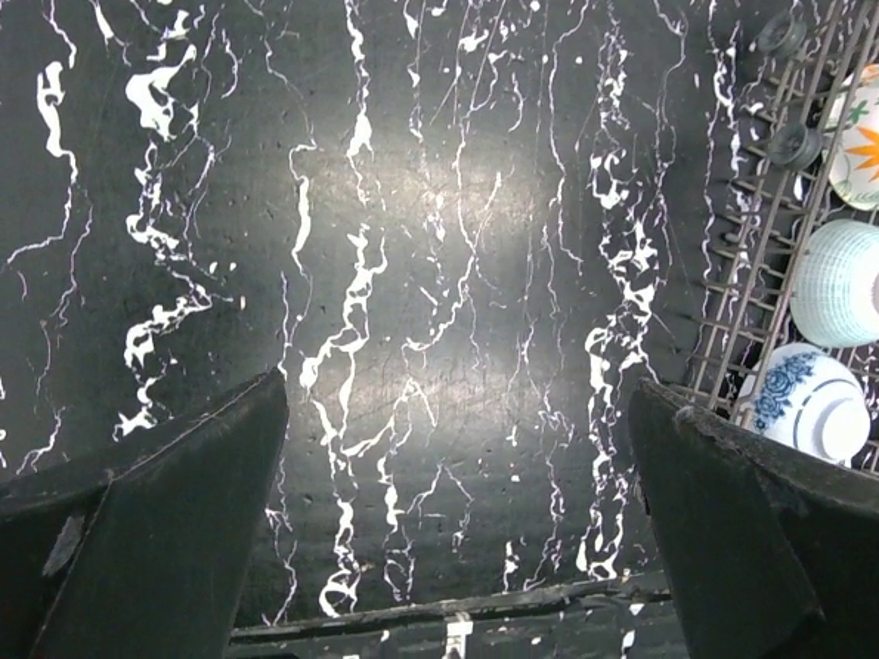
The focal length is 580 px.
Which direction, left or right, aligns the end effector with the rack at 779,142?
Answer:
Right
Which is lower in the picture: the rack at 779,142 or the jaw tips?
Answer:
The jaw tips
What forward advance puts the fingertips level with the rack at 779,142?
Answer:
Around 27.4 cm
